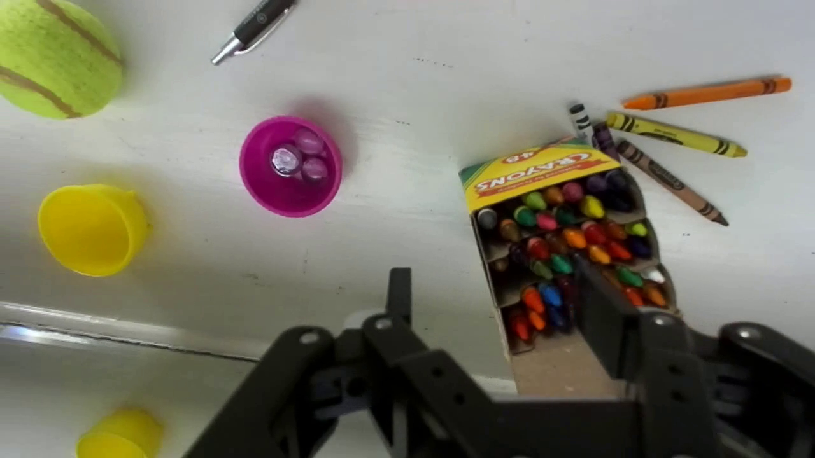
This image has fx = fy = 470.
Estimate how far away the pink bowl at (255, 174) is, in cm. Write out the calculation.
Physical span ≈ 6.0 cm
Edge pixels: (240, 150), (340, 183)
Apparent span = sqrt((340 - 240)^2 + (183 - 150)^2) = 105 px
Distance from the camera = focal length * physical span / apparent span = 470 * 6.0 / 105 = 26.9 cm
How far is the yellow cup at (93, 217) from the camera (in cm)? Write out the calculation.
Physical span ≈ 6.2 cm
Edge pixels: (92, 184), (97, 277)
Apparent span = sqrt((97 - 92)^2 + (277 - 184)^2) = 93 px
Distance from the camera = focal length * physical span / apparent span = 470 * 6.2 / 93 = 31.3 cm
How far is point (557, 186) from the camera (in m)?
0.21
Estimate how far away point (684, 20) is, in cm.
26.3
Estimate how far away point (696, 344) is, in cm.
11.9
